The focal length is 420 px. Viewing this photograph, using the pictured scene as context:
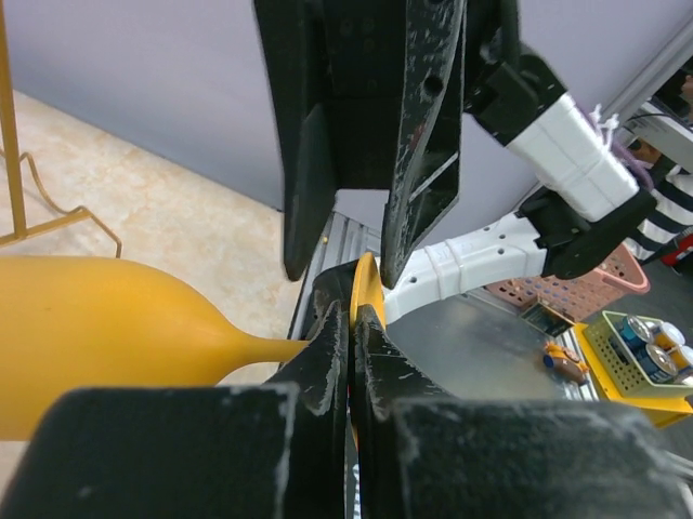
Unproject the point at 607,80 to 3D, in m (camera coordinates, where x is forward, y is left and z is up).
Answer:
(0.599, -0.367, 0.258)

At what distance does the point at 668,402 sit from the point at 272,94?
1.30m

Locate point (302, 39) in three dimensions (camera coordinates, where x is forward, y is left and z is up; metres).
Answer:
(0.172, 0.020, 0.090)

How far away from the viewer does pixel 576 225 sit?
1.443 feet

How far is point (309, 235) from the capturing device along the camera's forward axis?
19.0cm

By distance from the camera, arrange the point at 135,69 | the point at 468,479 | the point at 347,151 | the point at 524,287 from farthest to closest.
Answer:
the point at 524,287, the point at 135,69, the point at 347,151, the point at 468,479

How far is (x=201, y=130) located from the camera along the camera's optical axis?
2.317 feet

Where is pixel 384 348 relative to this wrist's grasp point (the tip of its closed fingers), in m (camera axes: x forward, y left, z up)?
(-0.048, -0.007, -0.002)

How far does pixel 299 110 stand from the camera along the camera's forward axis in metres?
0.18

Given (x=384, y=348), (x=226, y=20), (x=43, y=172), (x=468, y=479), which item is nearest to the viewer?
(x=468, y=479)

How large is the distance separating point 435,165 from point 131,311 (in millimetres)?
141

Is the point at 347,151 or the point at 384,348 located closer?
the point at 384,348

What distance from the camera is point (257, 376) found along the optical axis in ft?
1.66

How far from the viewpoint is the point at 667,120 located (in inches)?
30.70

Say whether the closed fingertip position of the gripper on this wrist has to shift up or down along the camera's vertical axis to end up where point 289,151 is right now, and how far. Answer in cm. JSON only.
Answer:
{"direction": "up", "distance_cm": 6.5}

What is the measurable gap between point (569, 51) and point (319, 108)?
21.40 inches

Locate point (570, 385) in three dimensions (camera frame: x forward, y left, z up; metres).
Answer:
(0.772, -0.401, -0.231)

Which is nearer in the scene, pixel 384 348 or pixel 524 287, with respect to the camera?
pixel 384 348

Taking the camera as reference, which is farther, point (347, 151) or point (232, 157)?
point (232, 157)

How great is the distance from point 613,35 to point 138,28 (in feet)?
2.19

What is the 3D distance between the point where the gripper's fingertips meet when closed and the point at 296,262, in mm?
42

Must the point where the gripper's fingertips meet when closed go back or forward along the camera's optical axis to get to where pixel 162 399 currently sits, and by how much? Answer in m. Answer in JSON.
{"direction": "back", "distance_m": 0.115}

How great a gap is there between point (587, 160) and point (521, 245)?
0.387ft

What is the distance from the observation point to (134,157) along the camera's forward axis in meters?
0.66

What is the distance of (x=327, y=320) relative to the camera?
12.6cm

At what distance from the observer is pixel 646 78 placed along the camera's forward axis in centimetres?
57.3

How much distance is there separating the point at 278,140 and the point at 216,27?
0.54 m
